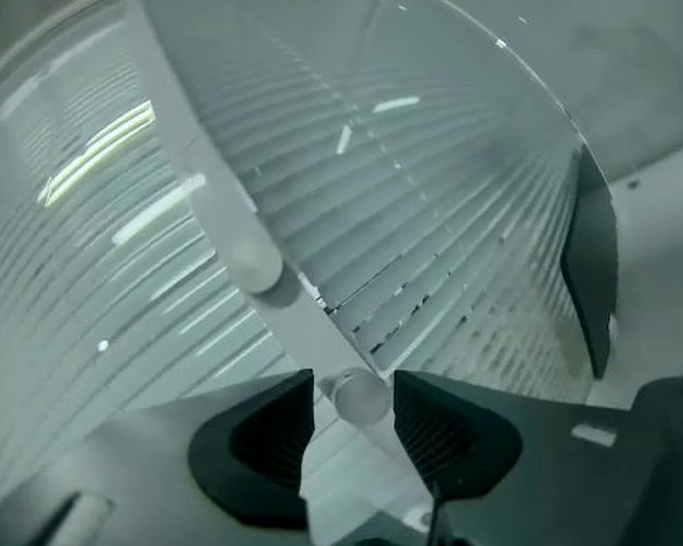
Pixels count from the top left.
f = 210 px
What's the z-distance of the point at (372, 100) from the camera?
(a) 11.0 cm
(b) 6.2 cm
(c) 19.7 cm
c
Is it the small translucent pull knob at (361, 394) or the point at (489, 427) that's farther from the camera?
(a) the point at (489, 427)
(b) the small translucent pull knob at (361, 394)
b
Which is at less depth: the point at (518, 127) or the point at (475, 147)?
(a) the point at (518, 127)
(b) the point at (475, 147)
b
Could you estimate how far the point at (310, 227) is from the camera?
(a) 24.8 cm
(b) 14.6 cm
b
